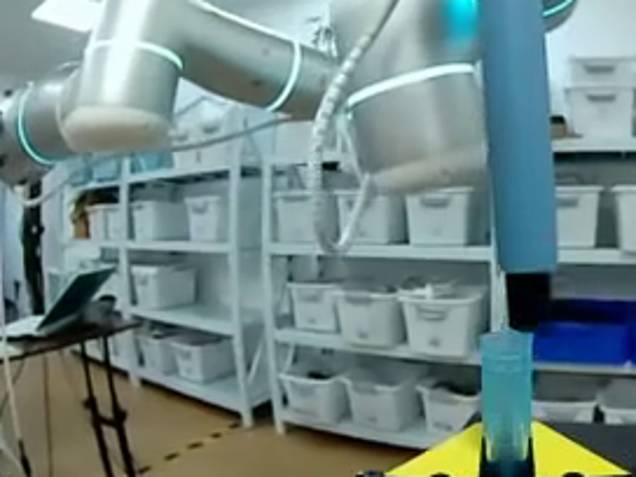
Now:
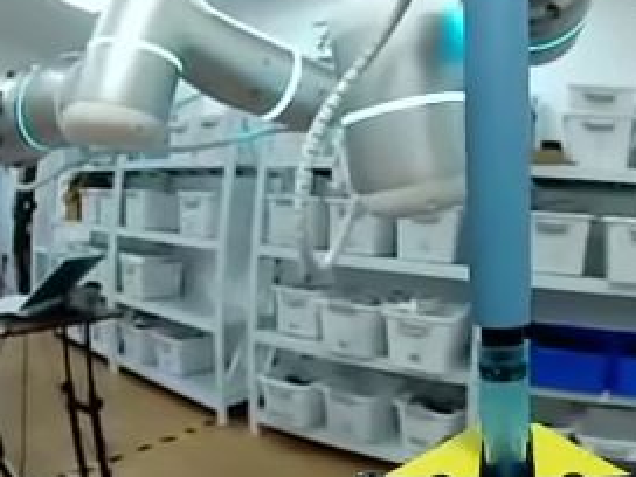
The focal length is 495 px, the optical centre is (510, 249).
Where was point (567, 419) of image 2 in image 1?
[590, 393]
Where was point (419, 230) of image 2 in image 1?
[430, 214]
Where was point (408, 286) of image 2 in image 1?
[422, 272]
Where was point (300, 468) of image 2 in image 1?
[327, 463]
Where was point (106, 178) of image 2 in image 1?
[111, 193]
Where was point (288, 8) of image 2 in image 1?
[280, 5]
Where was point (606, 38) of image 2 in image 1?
[600, 10]
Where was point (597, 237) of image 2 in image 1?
[608, 207]
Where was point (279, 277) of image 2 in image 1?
[293, 274]
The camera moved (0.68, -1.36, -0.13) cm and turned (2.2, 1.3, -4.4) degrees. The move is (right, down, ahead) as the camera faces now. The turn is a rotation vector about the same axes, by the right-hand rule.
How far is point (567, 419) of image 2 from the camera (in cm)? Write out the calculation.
Match in image 1: (590, 393)
Lens distortion: too large to triangulate
Depth ~ 202.6 cm
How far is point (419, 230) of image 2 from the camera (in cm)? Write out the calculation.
Match in image 1: (430, 214)
Lens distortion: small
Without the rotation = (430, 214) rotated by (-2.2, -1.3, 4.4) degrees = (421, 226)
Parallax in y = 226 - 230 = -4 px, too small to triangulate
Depth ~ 197.6 cm
